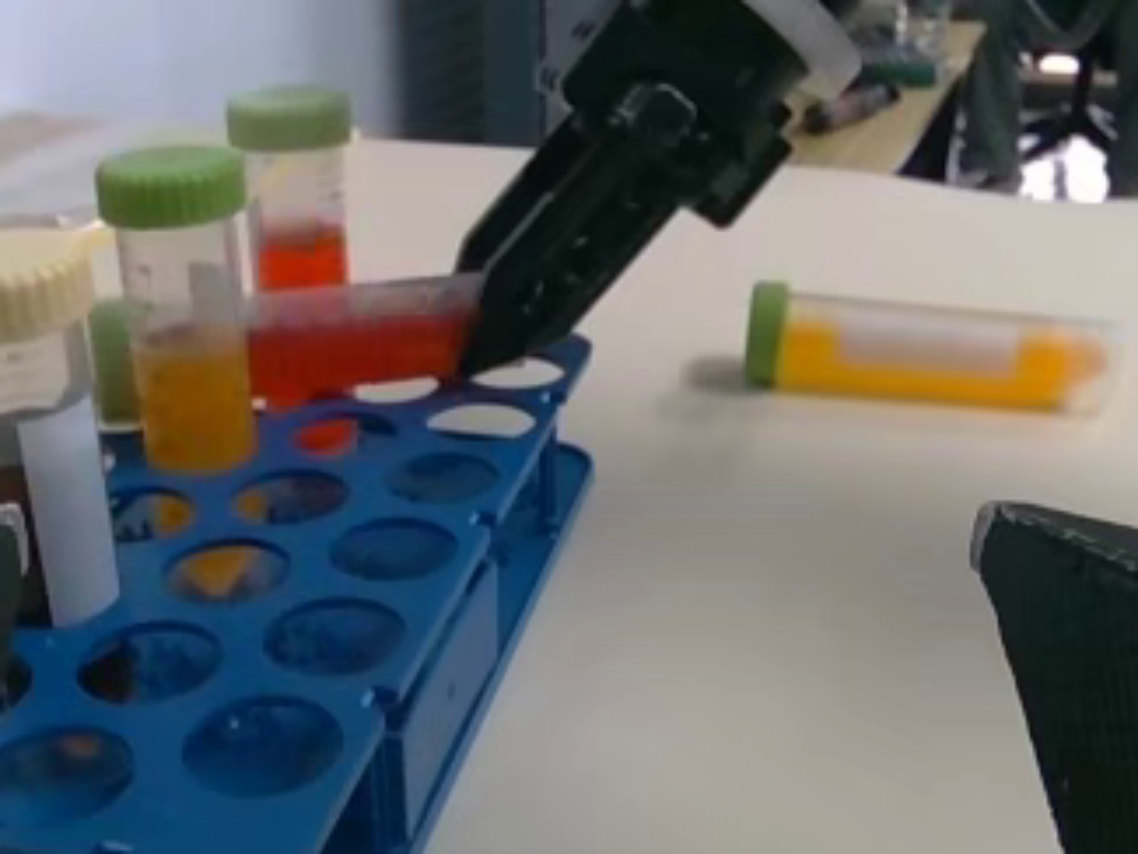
Query: Tell me the actual length of the yellow test tube at (810, 341). I need it in inches. Tell me briefly.
Result: Around 4.6 in long.
Query: Measure the width of the yellow test tube at (810, 341) from the image. I need it in inches. Tell me briefly.
Result: About 1.2 in.
Query: distance camera the yellow test tube at (810, 341)
I need it in inches. Tell me briefly.
Result: 18.2 in from the camera.
